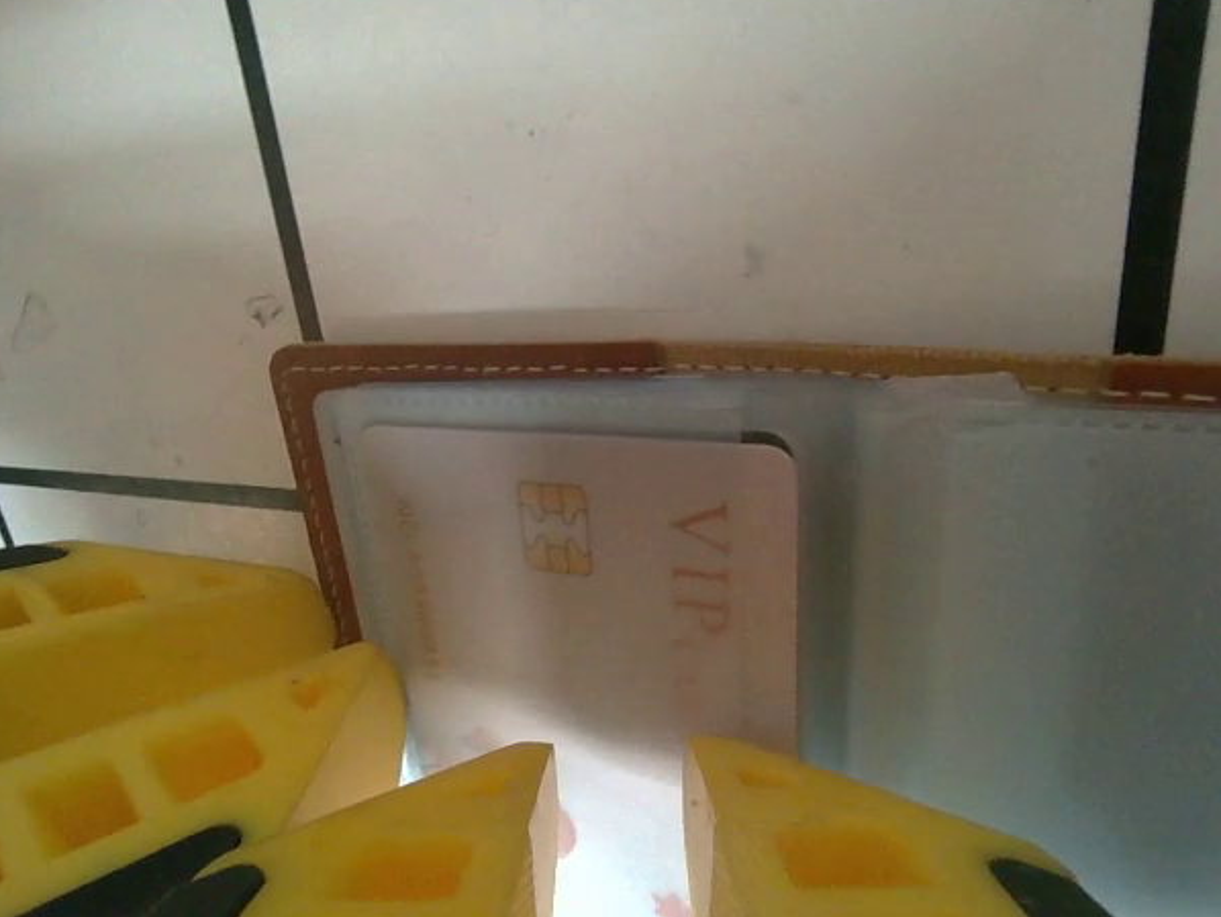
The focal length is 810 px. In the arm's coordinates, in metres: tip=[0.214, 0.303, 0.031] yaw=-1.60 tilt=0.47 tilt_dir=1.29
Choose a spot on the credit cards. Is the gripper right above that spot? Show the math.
Credit cards: at (603, 578)
Spot straight below the gripper: (645, 744)
Offset right in the image ≈ -0.005 m
Offset up in the image ≈ 0.022 m
Image right, in the arm's axes = (cos(yaw), sin(yaw)) = (cos(-1.60), sin(-1.60)) = (-0.029, -1.000)
Image up, in the arm's axes = (-sin(yaw), cos(yaw)) = (1.000, -0.029)
Move = offset right × image right + offset up × image up = -0.005 × (-0.029, -1.000) + 0.022 × (1.000, -0.029) = (0.022, 0.004) m
New position = tip + move = (0.214, 0.303) + (0.022, 0.004) = (0.236, 0.307) m
Length of the move = √(0.022² + 0.004²) = 0.022 m
Lined up (within 0.02 m)? 0.022 ≥ 0.02, so no
